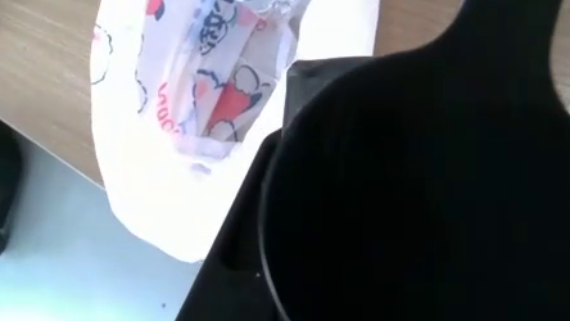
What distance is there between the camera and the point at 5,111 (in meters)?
0.526

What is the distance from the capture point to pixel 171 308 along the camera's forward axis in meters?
1.233

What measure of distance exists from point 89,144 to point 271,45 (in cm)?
22.8

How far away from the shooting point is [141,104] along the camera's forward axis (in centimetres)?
34.9

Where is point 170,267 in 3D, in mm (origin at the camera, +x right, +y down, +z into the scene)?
(-332, 312, 1250)

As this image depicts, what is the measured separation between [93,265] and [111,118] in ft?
4.160

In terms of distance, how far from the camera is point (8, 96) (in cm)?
52.8

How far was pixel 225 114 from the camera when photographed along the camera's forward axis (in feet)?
1.148

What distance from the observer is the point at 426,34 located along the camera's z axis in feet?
0.919

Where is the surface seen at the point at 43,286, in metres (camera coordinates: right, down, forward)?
(-0.840, 0.442, 1.527)

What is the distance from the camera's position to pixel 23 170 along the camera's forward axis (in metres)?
1.664

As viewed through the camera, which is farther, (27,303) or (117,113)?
(27,303)

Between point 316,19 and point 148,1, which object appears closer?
point 316,19

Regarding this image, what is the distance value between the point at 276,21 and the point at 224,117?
88 millimetres

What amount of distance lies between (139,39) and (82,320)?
52.49 inches

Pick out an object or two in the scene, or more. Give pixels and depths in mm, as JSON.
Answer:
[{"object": "bag", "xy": [180, 86], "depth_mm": 358}]

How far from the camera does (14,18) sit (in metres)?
0.544

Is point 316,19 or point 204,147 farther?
point 204,147
